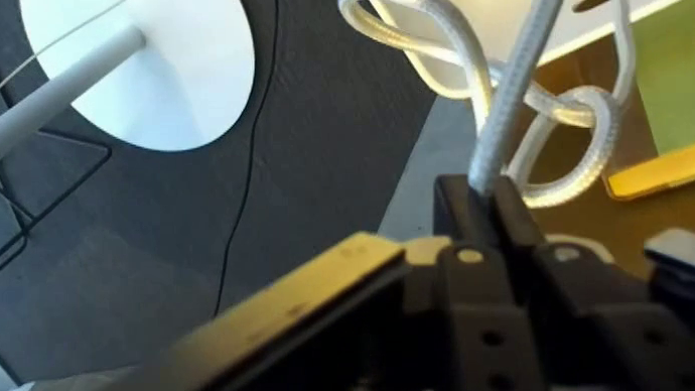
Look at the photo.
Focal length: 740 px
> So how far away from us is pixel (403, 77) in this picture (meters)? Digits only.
1.475
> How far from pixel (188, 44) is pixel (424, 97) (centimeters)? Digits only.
52.4
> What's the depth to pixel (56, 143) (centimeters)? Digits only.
188.5
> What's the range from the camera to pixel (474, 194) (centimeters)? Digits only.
16.0
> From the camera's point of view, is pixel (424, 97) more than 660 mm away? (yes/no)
Yes
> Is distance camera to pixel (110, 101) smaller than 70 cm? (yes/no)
No
